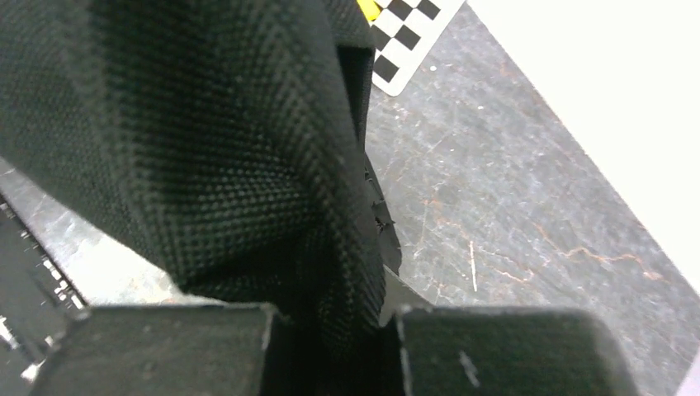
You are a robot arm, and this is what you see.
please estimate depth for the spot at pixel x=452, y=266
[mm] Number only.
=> 497
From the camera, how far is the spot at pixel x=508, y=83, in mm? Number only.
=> 597
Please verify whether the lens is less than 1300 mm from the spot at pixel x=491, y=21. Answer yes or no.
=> yes
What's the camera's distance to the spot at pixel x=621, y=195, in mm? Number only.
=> 612
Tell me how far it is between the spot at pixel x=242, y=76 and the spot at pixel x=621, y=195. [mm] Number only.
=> 737
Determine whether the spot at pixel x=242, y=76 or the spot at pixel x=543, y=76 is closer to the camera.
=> spot at pixel x=242, y=76
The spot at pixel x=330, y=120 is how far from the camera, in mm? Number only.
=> 64
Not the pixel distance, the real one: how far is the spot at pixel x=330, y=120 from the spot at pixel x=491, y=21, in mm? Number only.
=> 676
